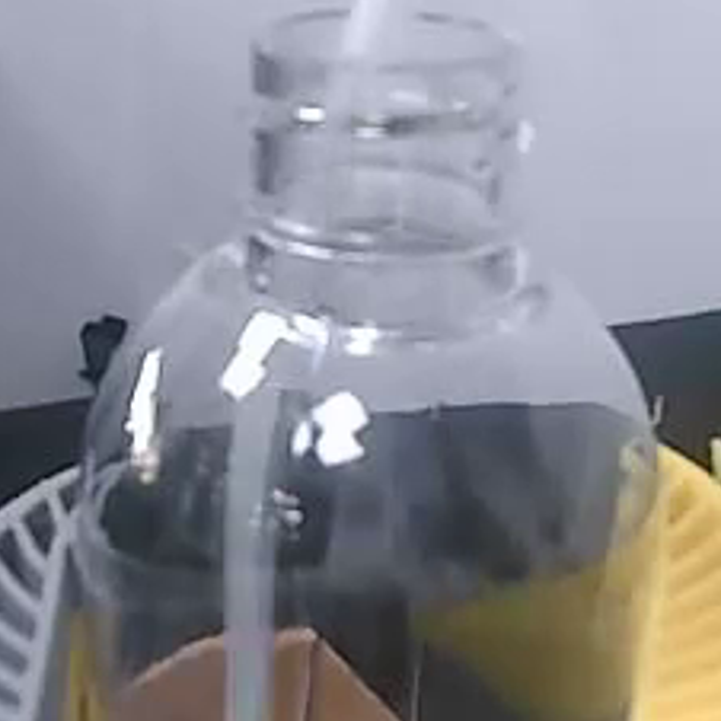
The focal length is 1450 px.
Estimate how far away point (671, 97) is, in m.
0.958
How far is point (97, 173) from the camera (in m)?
1.798
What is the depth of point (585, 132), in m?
1.028
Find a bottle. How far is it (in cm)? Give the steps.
Location: (365, 537)
Edges: (78, 510), (652, 510)
Size in the image = 652 − 78 = 574 px
Physical size ≈ 4.2 cm
Depth = focal length × physical size / size in the image = 1450 × 4.2 / 574 = 10.6 cm
